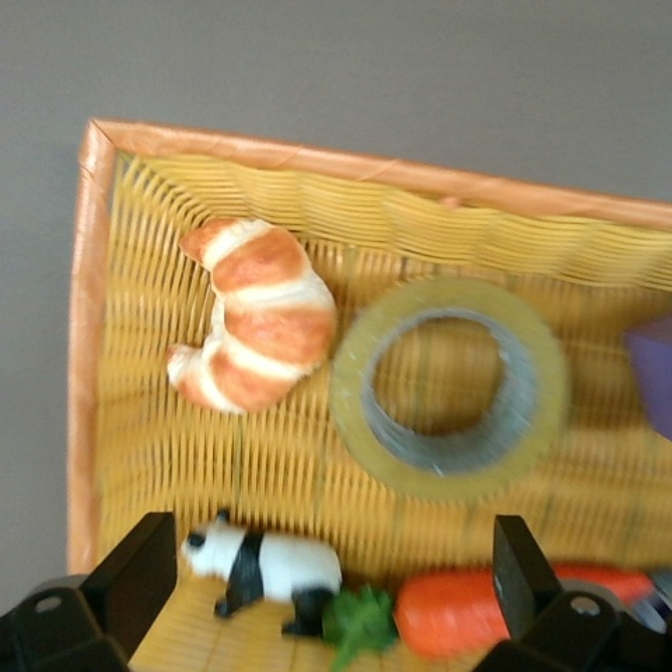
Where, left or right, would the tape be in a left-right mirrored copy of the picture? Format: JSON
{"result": "left"}

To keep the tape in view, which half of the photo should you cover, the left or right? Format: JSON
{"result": "left"}

